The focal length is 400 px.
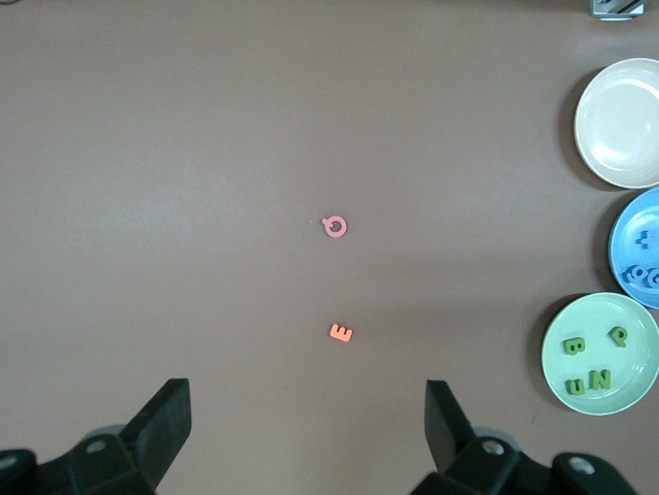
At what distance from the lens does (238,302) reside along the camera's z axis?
62.4 cm

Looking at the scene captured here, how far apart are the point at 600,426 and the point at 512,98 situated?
0.562 metres

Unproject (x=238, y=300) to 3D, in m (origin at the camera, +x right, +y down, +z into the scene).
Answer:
(-0.147, 0.076, 0.623)

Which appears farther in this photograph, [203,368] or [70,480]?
[203,368]

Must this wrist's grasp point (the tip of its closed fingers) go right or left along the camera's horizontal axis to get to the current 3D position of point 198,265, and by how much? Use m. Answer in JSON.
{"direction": "left", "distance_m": 0.198}

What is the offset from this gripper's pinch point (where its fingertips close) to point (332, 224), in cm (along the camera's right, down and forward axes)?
(0.9, -10.5, 45.8)

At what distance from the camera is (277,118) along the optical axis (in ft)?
2.009

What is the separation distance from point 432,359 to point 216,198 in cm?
42.7

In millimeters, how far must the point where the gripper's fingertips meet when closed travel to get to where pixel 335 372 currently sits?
491

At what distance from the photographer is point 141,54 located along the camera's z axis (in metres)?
0.597

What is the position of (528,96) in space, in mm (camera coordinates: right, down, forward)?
(312, -247, 631)

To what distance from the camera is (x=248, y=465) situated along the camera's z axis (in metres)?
0.638

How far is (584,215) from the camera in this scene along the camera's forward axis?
2.116 ft

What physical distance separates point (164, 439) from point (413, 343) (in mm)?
551

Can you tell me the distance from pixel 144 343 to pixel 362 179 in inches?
16.76

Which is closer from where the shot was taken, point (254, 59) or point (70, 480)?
point (70, 480)

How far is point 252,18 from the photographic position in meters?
0.603

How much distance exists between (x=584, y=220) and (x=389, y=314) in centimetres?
35.3

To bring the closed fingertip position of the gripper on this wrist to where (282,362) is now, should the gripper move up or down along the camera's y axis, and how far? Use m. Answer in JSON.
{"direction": "down", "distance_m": 0.113}

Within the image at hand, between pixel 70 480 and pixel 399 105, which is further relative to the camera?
pixel 399 105

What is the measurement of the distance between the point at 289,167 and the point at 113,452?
0.544 m

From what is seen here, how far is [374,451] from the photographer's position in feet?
2.123

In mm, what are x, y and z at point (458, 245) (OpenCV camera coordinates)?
(201, -9, 637)

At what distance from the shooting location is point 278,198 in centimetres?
61.9

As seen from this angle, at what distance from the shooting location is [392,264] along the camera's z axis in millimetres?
633
